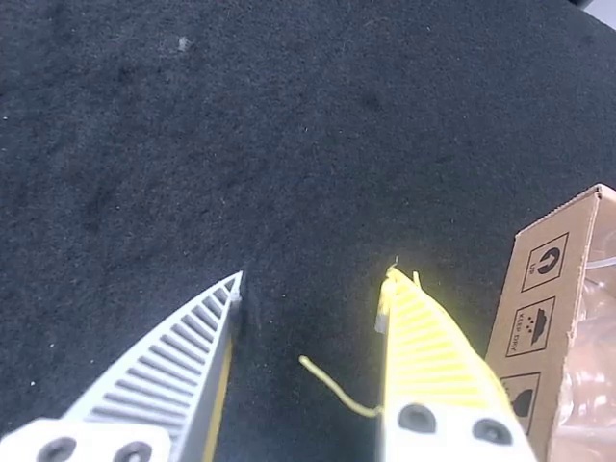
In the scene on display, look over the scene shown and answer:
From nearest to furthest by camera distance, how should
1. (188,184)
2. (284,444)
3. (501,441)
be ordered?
(501,441)
(284,444)
(188,184)

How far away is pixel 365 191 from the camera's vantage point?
22.1 cm

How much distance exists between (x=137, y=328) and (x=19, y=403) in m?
0.045

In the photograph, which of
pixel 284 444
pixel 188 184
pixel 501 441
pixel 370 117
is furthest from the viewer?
pixel 370 117

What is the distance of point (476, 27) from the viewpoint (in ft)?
0.982

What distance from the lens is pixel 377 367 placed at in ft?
0.613

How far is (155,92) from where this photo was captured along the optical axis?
217 mm

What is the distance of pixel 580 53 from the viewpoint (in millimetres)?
321

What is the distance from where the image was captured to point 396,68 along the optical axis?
0.860 ft

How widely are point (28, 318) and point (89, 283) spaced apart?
0.079ft

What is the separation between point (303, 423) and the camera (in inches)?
6.74

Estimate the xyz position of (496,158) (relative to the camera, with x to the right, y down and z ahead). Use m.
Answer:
(0.113, -0.038, 0.250)

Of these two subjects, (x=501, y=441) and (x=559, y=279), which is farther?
(x=559, y=279)

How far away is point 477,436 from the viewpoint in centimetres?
7.6

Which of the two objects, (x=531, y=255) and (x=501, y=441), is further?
(x=531, y=255)

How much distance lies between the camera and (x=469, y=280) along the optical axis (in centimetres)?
21.3

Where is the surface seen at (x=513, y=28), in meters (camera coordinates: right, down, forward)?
(0.154, -0.140, 0.312)

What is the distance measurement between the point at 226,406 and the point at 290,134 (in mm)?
132

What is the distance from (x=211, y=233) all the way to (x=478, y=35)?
0.759 feet

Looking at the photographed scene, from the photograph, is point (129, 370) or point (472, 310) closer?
point (129, 370)

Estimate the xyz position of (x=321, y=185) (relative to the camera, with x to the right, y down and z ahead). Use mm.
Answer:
(12, -20, 217)

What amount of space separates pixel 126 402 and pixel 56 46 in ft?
0.659

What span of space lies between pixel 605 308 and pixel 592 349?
0.022 m
